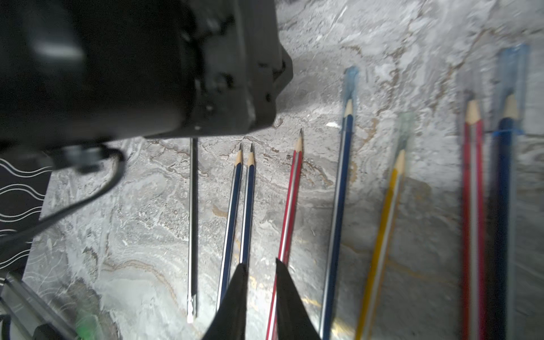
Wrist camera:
### What move in the plane normal to the approach direction makes the tool tip face the blue cover at [350, 82] head-on?
2.6 inches right and 3.0 inches up, then it's aligned.

### Compute the distance along the gripper's forward axis from the finger tips to the blue cover at [350, 82].
Close to 3.7 inches.

### how far r the fingers from the bare red-striped pencil at [291, 200]
The fingertips are 2.5 inches from the bare red-striped pencil at [291, 200].

